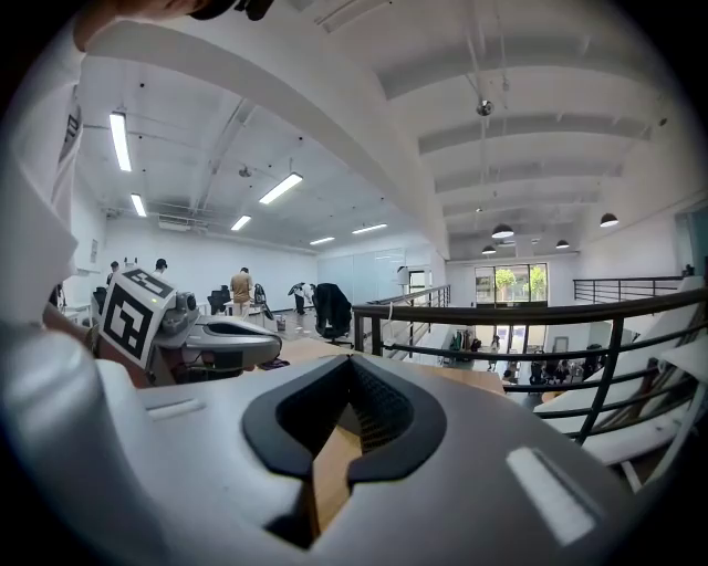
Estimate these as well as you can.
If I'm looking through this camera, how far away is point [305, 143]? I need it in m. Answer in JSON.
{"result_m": 2.291}
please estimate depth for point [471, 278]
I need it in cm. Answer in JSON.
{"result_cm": 537.4}
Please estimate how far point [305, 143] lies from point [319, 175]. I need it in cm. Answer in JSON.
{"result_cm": 96.5}
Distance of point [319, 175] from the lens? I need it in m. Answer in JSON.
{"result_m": 3.255}
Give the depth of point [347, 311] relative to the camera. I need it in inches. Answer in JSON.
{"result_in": 86.5}
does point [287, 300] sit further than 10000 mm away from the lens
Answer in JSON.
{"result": false}
